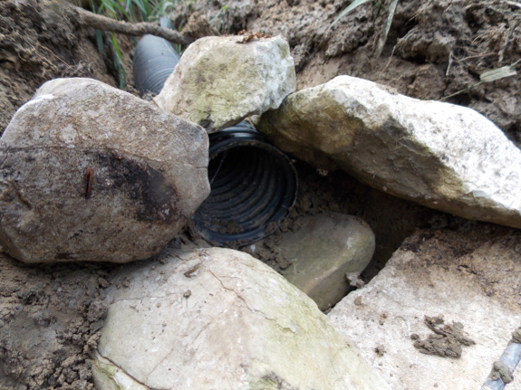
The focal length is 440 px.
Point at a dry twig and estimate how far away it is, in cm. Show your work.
Position in the image: (126, 26)
Endpoints: (68, 9), (193, 41)
Size in the image = sqrt((193 - 68)^2 + (41 - 9)^2) = 129 px
True size: about 20.5 cm
Distance = focal length * true size / size in the image = 440 * 20.5 / 129 = 69.9 cm
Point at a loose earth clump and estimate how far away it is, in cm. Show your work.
Position in the image: (442, 338)
Endpoints: (411, 337), (475, 342)
Size in the image = sqrt((475 - 411)^2 + (342 - 337)^2) = 64 px
True size: about 6.1 cm
Distance = focal length * true size / size in the image = 440 * 6.1 / 64 = 41.9 cm
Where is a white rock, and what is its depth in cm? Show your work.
Position in the image: (228, 80)
Endpoints: (154, 99), (292, 61)
Size in the image = sqrt((292 - 154)^2 + (99 - 61)^2) = 143 px
True size: about 15.2 cm
Distance = focal length * true size / size in the image = 440 * 15.2 / 143 = 46.8 cm
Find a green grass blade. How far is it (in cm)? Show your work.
Position in the image: (119, 62)
Endpoints: (111, 33), (124, 88)
Size in the image = sqrt((124 - 111)^2 + (88 - 33)^2) = 57 px
True size: about 9.5 cm
Distance = focal length * true size / size in the image = 440 * 9.5 / 57 = 73.3 cm
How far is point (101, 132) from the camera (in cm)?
37.5
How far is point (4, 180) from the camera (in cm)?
35.5
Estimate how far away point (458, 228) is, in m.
0.52
